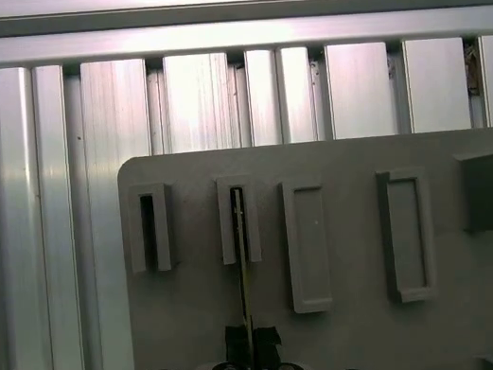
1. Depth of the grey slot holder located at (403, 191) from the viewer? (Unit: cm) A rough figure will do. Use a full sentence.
Measured from the camera, the grey slot holder located at (403, 191) is 17 cm away.
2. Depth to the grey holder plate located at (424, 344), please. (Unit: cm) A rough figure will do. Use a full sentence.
From the lens, the grey holder plate located at (424, 344) is about 17 cm away.
